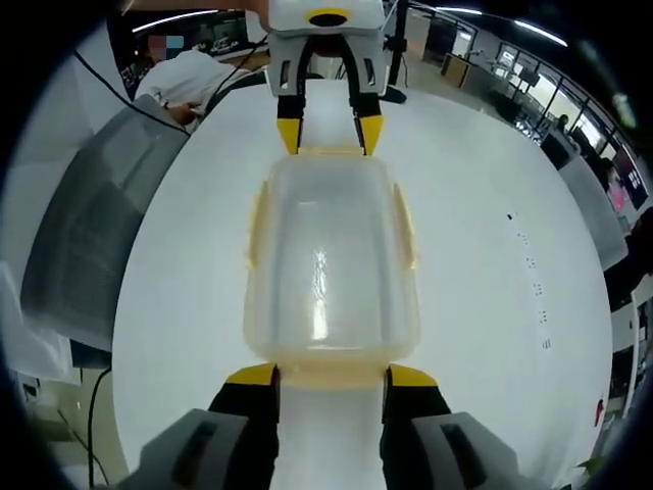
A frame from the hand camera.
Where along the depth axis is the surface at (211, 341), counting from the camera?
7.0 inches or so.
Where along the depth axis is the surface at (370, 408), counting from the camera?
6.1 inches or so.
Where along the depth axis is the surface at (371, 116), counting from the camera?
6.1 inches or so.
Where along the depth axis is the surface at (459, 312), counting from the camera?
7.6 inches or so.
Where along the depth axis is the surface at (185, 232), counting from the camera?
9.0 inches or so.
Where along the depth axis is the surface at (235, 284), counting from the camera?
8.0 inches or so.
